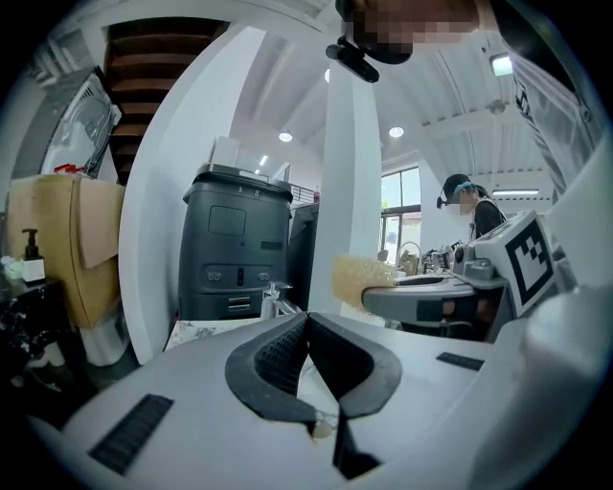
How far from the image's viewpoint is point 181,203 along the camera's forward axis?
797 mm

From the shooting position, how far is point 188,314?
0.54 m

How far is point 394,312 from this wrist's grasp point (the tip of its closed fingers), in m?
0.07

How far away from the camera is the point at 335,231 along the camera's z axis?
662 millimetres

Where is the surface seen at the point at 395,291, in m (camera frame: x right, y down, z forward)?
(0.082, 0.045, 0.117)

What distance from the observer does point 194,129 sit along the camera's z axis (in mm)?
682

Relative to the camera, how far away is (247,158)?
3.87 metres

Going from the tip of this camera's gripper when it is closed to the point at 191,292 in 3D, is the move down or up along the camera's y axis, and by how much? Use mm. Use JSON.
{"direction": "down", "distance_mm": 177}

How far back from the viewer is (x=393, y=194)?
4.66 metres

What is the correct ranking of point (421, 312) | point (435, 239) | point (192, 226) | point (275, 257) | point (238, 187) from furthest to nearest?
point (435, 239)
point (275, 257)
point (238, 187)
point (192, 226)
point (421, 312)

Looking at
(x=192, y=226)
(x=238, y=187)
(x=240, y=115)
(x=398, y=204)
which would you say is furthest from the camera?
(x=398, y=204)

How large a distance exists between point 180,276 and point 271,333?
767 mm

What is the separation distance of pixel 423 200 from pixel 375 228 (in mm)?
4514

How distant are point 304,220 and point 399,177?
5181 millimetres

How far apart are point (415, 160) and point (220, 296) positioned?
18.349 feet

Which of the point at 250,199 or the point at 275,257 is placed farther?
the point at 275,257

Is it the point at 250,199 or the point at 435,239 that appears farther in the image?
the point at 435,239

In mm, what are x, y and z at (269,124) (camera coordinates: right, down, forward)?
(-970, -3188, 3192)

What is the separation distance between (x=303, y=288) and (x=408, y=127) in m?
2.49

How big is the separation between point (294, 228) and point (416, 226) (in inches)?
187.85

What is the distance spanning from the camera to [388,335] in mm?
61

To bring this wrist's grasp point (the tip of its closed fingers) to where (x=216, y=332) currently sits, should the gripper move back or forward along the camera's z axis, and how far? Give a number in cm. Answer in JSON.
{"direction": "forward", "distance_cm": 19.1}

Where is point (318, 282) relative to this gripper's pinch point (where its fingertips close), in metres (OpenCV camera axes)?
(0.058, 0.155, 0.624)

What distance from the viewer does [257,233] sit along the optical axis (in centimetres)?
70.3

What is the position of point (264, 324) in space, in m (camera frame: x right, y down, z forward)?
(-0.027, 0.054, 0.085)

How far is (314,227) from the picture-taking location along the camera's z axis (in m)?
1.05

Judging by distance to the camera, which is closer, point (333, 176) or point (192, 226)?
point (192, 226)
